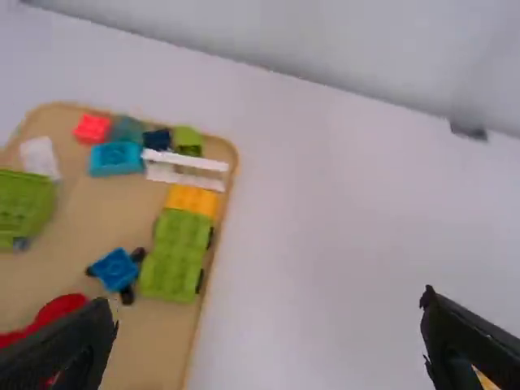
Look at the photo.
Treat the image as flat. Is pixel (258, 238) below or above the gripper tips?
Above

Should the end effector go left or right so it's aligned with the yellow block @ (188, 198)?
Left

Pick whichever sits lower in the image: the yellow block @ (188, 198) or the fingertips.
The fingertips

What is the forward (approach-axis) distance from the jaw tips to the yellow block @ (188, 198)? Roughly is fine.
257 mm

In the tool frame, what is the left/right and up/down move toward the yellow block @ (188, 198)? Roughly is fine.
Left: 90 mm, then down: 89 mm

